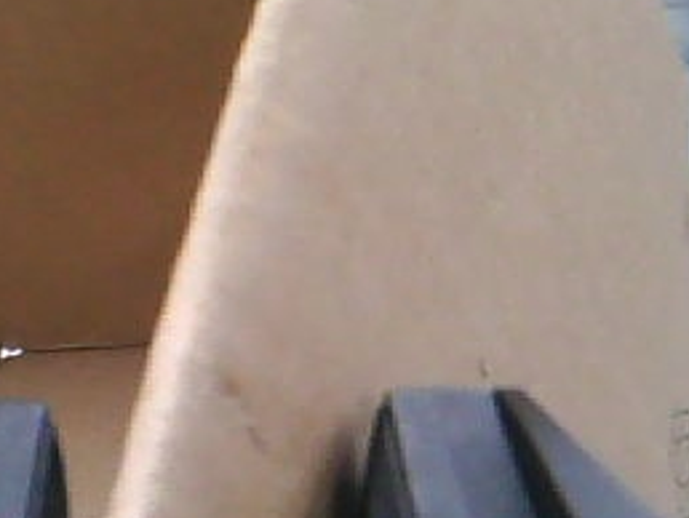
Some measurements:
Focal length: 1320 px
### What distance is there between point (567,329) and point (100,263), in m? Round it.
0.20 m

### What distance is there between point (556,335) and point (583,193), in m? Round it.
0.03 m

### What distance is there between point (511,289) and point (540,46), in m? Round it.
0.04 m

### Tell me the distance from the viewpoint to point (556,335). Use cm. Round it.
17 cm

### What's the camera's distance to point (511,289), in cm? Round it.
16 cm

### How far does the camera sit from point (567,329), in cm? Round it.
18 cm

